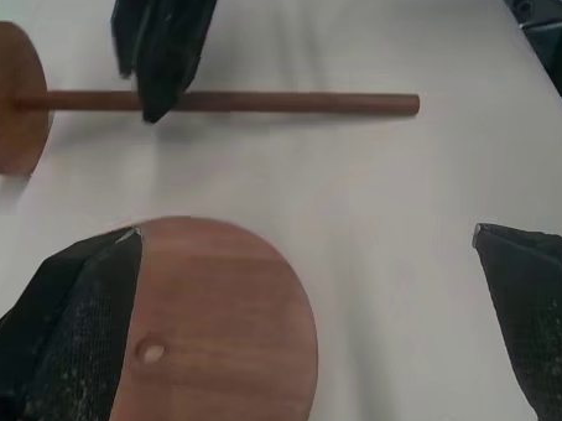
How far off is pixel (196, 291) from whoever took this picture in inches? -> 9.0 inches
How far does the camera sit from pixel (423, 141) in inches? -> 10.9 inches
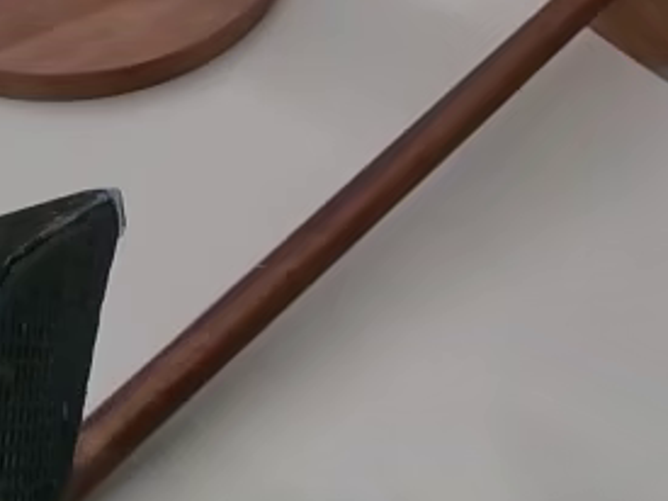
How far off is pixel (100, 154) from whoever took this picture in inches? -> 10.1 inches
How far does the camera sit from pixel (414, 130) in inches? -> 9.1 inches
